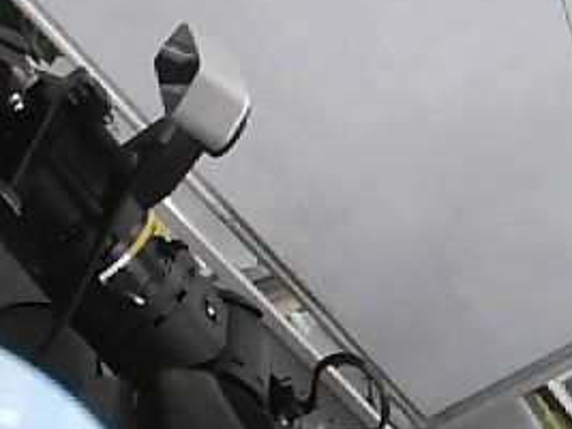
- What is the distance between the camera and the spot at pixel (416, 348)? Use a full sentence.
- Looking through the camera, the spot at pixel (416, 348) is about 1.5 m away.
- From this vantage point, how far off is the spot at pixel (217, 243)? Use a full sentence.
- The spot at pixel (217, 243) is at a depth of 1.3 m.
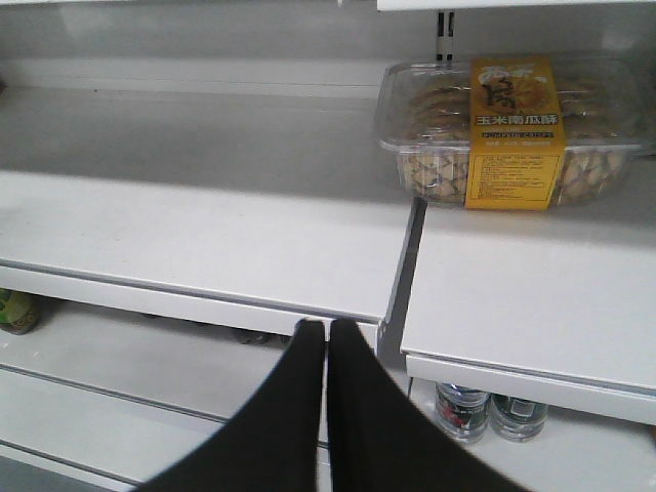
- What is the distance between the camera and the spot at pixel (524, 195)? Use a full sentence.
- Looking through the camera, the spot at pixel (524, 195) is about 0.5 m away.
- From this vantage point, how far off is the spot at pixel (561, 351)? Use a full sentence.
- The spot at pixel (561, 351) is at a depth of 0.4 m.
